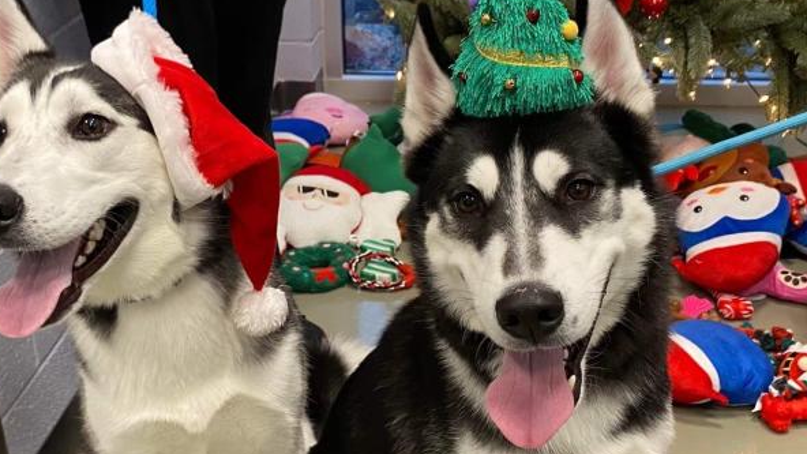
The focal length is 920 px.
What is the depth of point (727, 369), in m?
2.115
